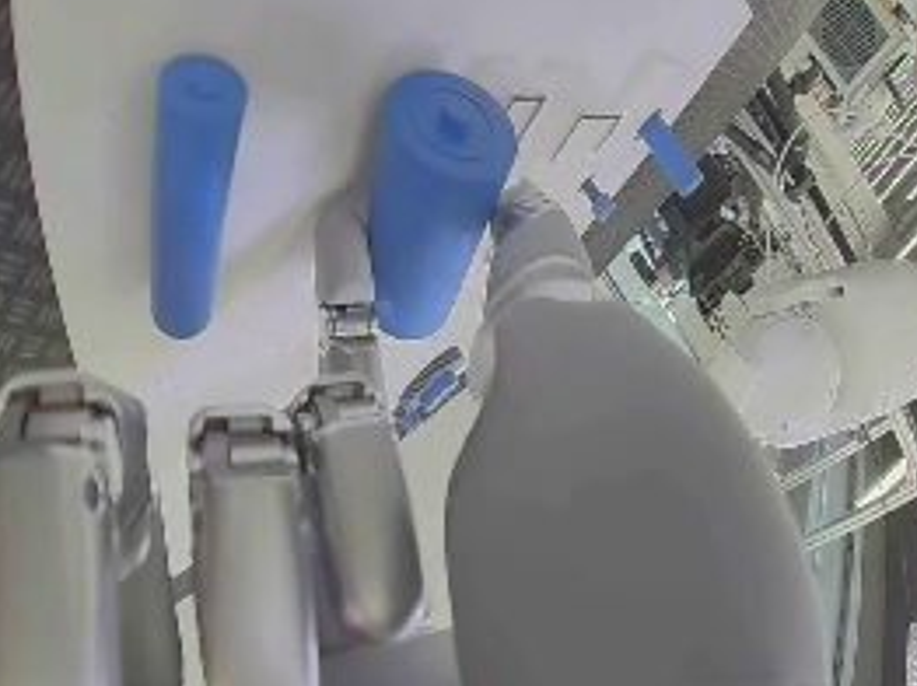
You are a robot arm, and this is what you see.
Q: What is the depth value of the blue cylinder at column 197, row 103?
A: I'd say 6.2cm.
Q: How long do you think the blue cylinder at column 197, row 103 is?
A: Roughly 4.8cm.
